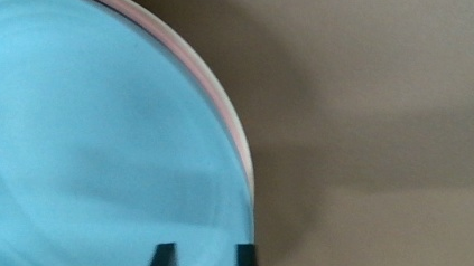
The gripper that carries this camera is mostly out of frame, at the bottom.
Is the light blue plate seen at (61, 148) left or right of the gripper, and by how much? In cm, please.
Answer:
My estimate is 7.9 cm left.
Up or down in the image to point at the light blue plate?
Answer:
Up, in the image.
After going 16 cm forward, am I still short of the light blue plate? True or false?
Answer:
false
